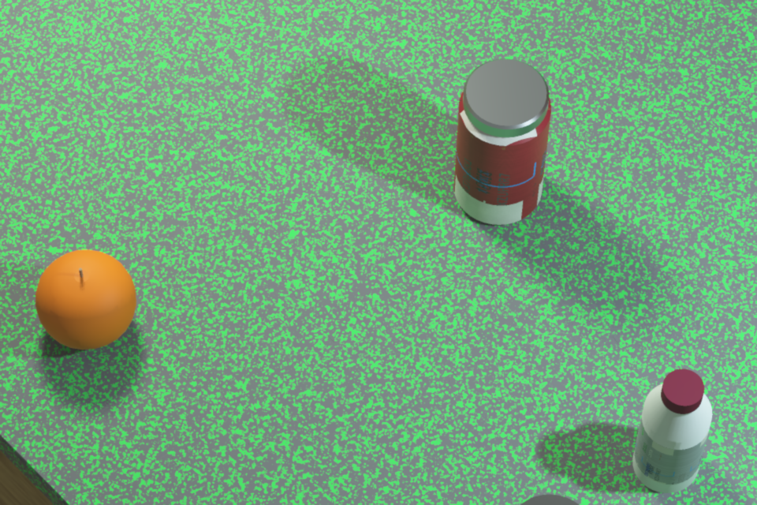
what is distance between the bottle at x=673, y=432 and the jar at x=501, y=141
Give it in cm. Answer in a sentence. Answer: The distance from the bottle at x=673, y=432 to the jar at x=501, y=141 is 26 cm.
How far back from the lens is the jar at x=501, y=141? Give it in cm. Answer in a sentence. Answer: Relative to the camera, the jar at x=501, y=141 sits at a depth of 193 cm.
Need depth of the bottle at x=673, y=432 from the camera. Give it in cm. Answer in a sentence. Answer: The bottle at x=673, y=432 lies at roughly 183 cm from the camera.
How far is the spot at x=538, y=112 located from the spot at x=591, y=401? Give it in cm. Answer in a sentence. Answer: The segment joining the spot at x=538, y=112 and the spot at x=591, y=401 has a length of 23 cm.
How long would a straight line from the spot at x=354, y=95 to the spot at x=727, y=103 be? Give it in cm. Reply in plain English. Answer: Straight-line distance, the spot at x=354, y=95 to the spot at x=727, y=103: 31 cm.
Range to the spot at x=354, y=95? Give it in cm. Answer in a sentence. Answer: The z-distance from the camera to the spot at x=354, y=95 is 209 cm.
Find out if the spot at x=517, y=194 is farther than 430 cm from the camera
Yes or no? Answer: no
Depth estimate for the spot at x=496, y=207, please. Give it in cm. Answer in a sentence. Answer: The depth at the spot at x=496, y=207 is 200 cm.
